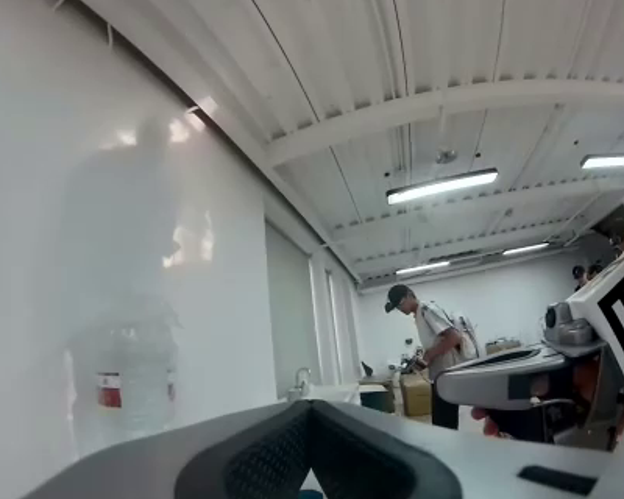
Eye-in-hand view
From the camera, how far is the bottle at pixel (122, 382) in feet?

1.5

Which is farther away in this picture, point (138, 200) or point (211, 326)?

point (211, 326)

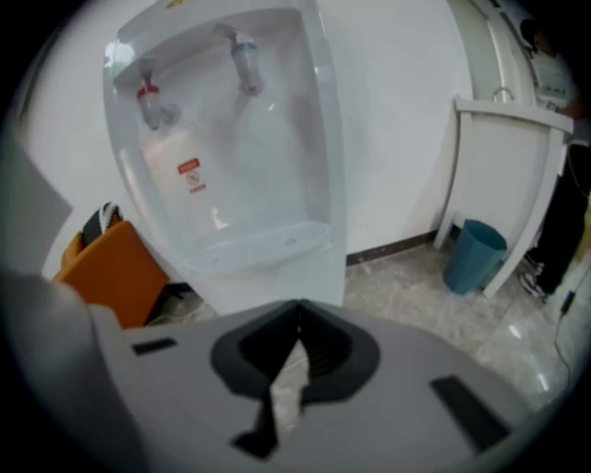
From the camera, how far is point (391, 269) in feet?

2.0

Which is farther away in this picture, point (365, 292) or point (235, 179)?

point (365, 292)

